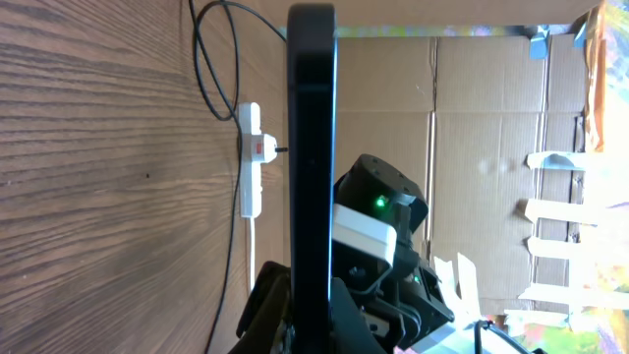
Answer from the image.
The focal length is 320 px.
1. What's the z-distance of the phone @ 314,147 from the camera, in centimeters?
Roughly 6.4 cm from the viewpoint.
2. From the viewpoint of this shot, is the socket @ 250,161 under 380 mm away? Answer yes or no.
No.
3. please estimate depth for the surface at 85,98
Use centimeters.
It's about 22.8 cm away.
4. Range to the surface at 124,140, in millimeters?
The camera is 270 mm from the surface at 124,140.
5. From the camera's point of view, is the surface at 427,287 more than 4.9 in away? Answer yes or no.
Yes.
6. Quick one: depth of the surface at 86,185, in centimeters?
It's roughly 23.1 cm from the lens.
